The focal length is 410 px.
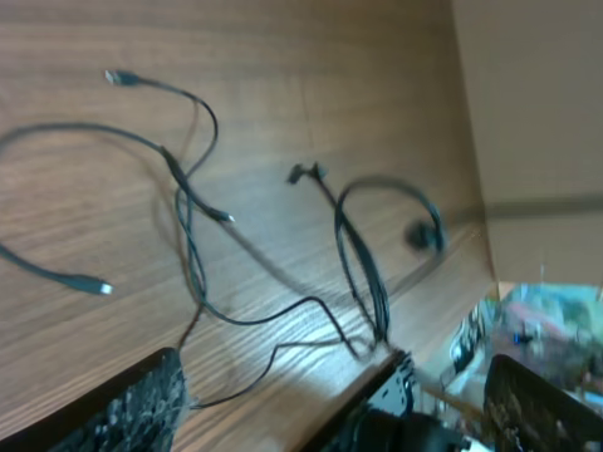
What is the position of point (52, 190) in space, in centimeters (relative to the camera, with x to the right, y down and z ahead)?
(-20.0, -2.9, 34.7)

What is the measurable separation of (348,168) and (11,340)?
419mm

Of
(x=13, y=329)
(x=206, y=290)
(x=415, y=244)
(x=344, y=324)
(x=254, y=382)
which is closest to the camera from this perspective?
(x=13, y=329)

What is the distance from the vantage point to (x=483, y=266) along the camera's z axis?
87.5 cm

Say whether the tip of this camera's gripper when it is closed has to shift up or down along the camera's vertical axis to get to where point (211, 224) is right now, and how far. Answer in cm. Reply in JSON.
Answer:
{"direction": "up", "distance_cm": 3.6}

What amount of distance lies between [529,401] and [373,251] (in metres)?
0.550

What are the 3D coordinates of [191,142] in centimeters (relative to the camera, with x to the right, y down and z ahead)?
(-11.0, -8.5, 42.6)

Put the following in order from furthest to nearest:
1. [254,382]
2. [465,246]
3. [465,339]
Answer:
1. [465,339]
2. [465,246]
3. [254,382]

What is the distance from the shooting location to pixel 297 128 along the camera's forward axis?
1.707ft

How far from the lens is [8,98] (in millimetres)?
329

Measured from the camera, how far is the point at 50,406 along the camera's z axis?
0.342 m

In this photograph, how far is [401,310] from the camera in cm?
66.5

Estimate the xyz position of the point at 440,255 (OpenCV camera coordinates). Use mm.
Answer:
(263, 56, 749)

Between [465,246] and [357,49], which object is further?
[465,246]

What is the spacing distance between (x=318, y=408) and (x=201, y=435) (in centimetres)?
16.8

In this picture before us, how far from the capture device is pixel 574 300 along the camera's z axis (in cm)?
209.8

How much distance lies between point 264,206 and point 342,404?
0.991 ft

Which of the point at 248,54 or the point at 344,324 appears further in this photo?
the point at 344,324

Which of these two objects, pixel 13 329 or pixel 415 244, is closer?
pixel 13 329

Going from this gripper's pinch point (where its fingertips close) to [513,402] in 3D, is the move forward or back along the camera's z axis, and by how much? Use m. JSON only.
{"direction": "back", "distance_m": 0.017}

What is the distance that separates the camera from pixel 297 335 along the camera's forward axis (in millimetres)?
514

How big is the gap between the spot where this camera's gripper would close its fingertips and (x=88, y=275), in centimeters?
32.6

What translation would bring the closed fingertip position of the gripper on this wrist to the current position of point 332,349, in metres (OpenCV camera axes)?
(0.035, 0.135, 0.460)

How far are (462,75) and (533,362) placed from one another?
2242 mm

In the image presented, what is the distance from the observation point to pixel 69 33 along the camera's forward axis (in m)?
0.356

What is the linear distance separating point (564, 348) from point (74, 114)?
266.8cm

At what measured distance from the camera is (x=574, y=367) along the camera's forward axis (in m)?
2.224
